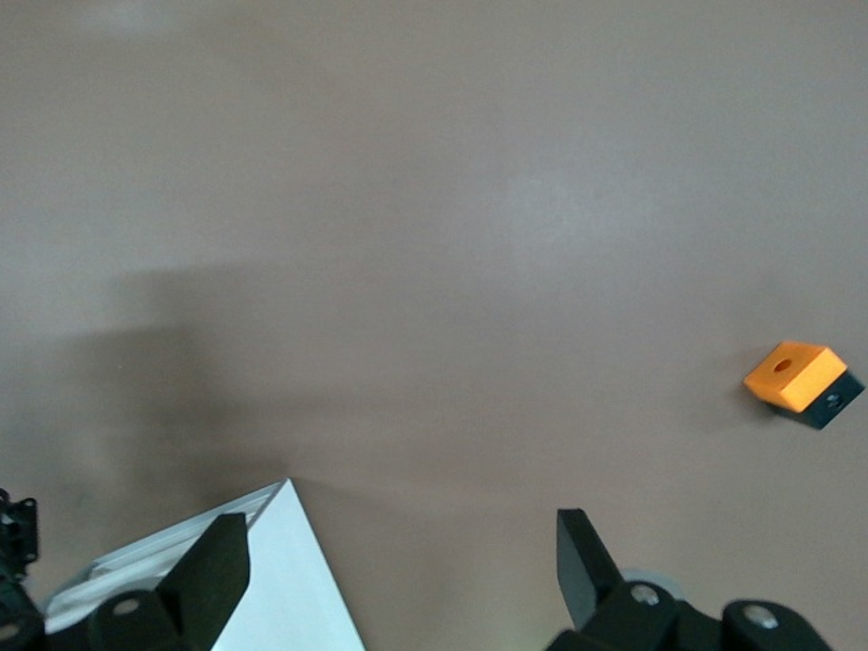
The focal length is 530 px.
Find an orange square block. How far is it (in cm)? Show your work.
Position in the image: (791, 379)
Endpoints: (768, 401), (824, 346)
Apparent size = √((824 - 768)² + (401 - 346)²) = 78 px
True size ≈ 8.5 cm
Distance = focal length · true size / apparent size = 530 · 8.5 / 78 = 57.8 cm
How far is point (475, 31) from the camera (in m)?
0.624
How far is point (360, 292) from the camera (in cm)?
65.0
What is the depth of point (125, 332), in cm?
65.7
